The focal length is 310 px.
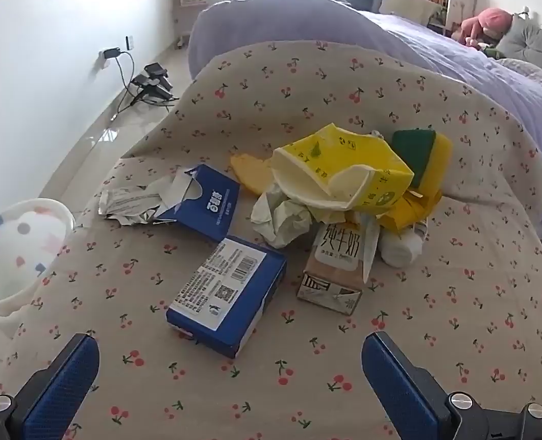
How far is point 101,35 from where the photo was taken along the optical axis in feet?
3.51

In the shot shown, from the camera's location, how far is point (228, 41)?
13.64 inches

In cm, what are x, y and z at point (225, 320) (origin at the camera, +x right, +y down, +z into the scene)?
(-3.1, 6.9, 20.6)

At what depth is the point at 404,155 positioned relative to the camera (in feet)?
0.96

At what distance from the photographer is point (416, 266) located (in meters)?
0.28

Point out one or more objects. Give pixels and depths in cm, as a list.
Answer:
- bed [459,60]: 45.9 cm

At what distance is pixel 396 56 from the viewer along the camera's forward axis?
1.071ft

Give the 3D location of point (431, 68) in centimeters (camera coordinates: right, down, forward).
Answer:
(21.6, -20.2, 34.2)

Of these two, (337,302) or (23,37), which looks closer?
(337,302)

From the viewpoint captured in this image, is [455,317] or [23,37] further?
[23,37]

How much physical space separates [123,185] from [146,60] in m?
1.77

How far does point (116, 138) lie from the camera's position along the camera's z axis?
113.4cm

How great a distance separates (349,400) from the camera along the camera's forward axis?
188 millimetres

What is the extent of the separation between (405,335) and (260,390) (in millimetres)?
125

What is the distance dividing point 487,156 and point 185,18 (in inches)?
117.39

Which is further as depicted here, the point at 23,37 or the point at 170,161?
the point at 23,37

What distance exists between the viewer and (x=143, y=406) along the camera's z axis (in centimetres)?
17.4

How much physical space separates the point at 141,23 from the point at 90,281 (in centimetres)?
196.4
